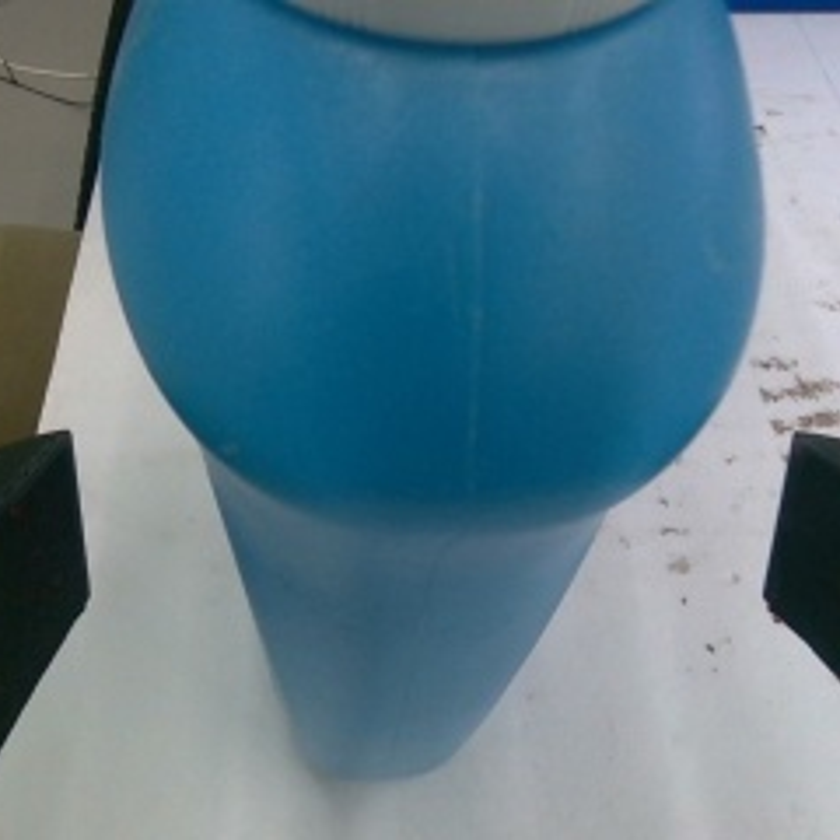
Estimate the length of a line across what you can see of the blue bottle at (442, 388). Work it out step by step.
Physical size ≈ 3.8 cm
Opposite edges: (162, 388), (722, 388)
Size in pixels = 722 - 162 = 560 px
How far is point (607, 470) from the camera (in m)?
0.05
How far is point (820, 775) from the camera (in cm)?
18.3
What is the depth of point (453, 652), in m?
0.09
